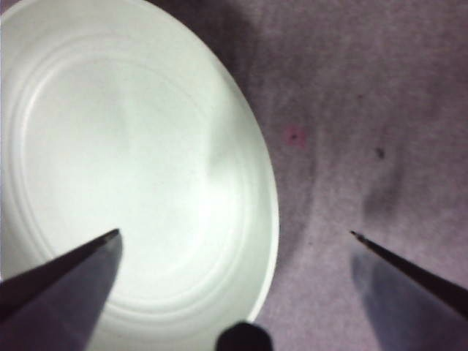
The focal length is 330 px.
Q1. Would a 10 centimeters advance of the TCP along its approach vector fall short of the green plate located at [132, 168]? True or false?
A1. false

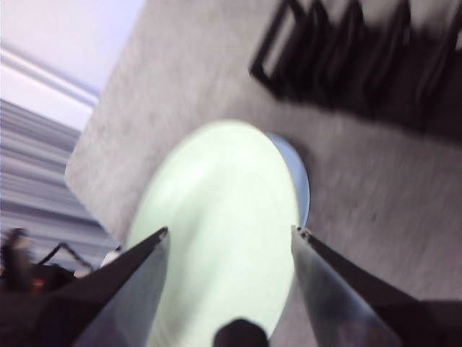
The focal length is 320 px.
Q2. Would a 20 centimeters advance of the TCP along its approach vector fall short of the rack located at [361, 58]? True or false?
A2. true

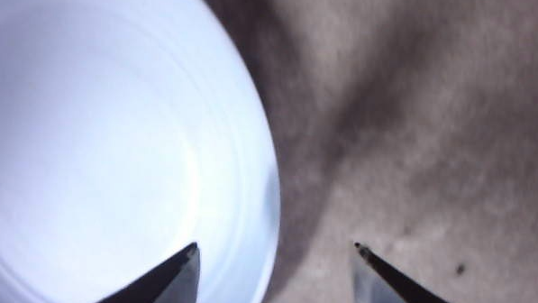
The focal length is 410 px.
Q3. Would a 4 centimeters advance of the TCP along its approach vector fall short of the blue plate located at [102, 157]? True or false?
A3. true

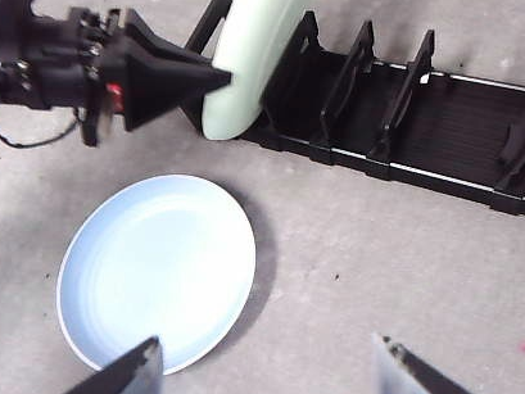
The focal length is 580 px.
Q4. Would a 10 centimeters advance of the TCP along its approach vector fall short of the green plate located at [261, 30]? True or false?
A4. true

